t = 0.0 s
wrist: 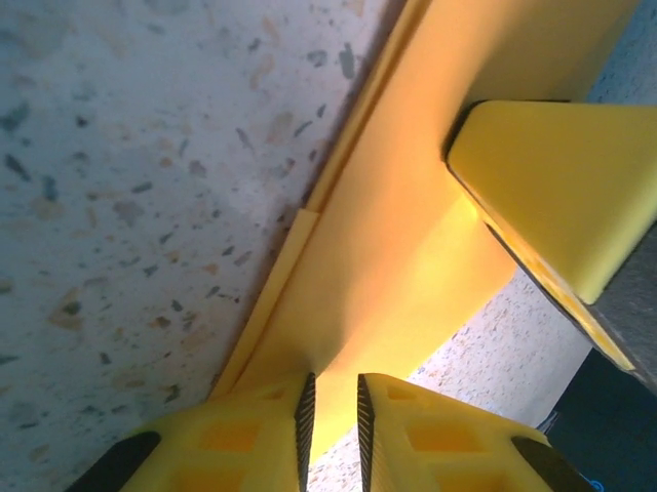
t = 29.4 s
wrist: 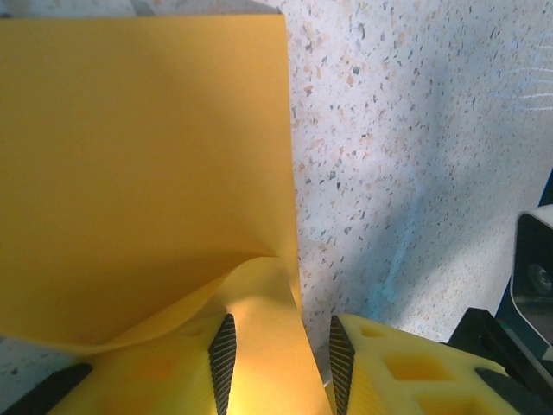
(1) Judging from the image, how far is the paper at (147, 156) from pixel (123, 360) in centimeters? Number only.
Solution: 4.0
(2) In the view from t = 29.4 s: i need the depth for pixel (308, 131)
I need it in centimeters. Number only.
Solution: 9.3
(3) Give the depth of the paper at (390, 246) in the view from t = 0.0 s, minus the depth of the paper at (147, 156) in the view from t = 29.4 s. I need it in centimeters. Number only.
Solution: 2.6
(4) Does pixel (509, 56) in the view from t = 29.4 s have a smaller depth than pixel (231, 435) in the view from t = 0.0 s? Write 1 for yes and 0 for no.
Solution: 0
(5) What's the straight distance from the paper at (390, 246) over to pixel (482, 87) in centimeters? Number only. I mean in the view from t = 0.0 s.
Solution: 3.9
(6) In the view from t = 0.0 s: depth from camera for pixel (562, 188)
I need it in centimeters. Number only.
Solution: 7.0
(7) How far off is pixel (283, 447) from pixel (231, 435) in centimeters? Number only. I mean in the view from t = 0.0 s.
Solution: 1.2
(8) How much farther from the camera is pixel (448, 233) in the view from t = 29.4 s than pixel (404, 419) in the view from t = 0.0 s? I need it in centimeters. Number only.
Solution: 14.6
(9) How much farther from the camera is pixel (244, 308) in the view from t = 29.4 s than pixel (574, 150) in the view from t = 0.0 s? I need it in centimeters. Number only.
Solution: 2.2
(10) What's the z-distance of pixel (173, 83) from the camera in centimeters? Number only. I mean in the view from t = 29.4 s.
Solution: 6.3
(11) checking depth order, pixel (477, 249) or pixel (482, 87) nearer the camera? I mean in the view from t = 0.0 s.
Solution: pixel (482, 87)
